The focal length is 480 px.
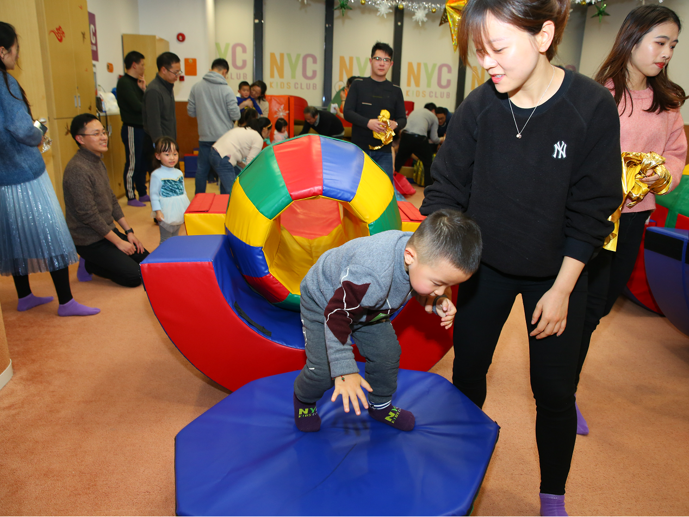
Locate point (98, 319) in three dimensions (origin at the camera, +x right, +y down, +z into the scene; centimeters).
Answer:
(-157, 39, 307)

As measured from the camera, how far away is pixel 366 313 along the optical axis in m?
1.57

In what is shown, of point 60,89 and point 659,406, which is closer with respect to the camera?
point 659,406

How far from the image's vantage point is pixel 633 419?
2.28m

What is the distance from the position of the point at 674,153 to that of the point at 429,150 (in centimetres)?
520

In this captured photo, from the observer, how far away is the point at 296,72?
10307 mm

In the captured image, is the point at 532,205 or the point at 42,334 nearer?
the point at 532,205

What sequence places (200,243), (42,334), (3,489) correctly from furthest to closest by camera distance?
(42,334) > (200,243) > (3,489)

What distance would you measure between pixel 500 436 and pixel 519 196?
1253 mm

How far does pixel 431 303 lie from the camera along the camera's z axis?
160 centimetres

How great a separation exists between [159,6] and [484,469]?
30.8 ft

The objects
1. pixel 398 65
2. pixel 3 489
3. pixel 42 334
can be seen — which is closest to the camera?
pixel 3 489

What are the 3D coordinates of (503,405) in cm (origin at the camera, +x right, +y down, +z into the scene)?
(77, 71, 233)

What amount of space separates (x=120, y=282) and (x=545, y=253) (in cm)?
319

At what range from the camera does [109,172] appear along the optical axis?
18.5 ft

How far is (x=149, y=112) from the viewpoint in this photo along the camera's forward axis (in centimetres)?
533

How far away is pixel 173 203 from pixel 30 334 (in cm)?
134

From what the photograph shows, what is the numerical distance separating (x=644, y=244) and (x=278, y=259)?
7.28 feet

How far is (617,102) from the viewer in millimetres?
1834

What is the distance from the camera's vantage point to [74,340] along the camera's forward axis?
9.08 ft

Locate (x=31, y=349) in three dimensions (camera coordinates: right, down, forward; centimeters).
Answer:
(-172, 50, 264)

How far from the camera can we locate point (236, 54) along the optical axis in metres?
9.98
